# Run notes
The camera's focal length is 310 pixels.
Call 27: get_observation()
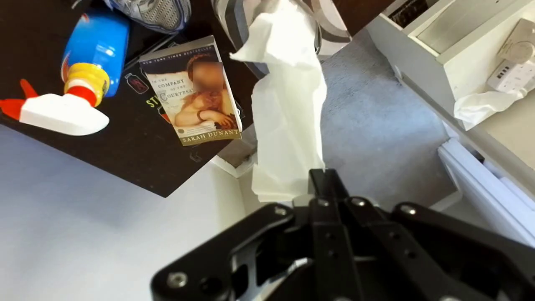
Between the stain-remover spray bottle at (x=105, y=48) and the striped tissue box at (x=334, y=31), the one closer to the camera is the striped tissue box.
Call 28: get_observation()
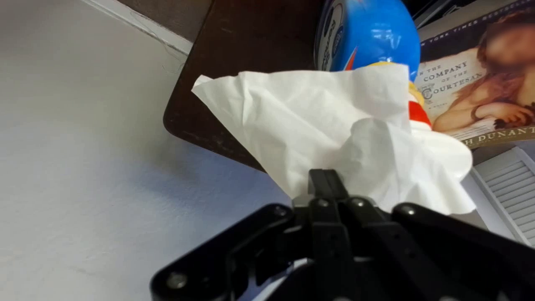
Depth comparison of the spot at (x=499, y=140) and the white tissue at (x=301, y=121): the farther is the spot at (x=499, y=140).
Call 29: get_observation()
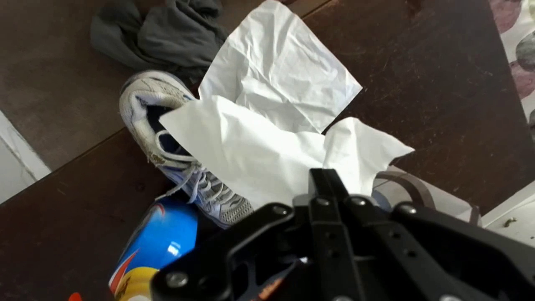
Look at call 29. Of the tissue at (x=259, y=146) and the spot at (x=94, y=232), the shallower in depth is the tissue at (x=259, y=146).
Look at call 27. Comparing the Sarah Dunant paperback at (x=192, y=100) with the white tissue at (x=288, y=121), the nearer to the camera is the white tissue.
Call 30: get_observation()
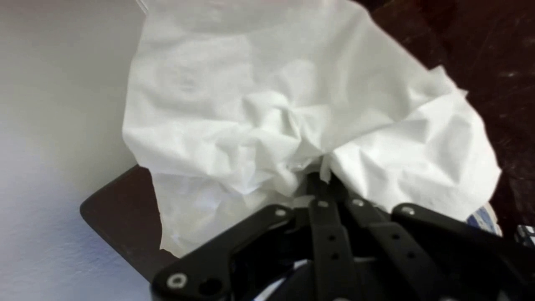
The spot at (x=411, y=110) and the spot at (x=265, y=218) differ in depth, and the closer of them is the spot at (x=265, y=218).
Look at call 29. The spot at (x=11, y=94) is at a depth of 109.4 cm.
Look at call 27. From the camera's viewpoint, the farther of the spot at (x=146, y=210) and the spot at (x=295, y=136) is the spot at (x=146, y=210).
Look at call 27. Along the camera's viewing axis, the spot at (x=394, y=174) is 232.0 cm out.
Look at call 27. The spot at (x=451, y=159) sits 219.1 cm from the camera.
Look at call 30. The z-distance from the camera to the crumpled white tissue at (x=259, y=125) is 15.0 cm.
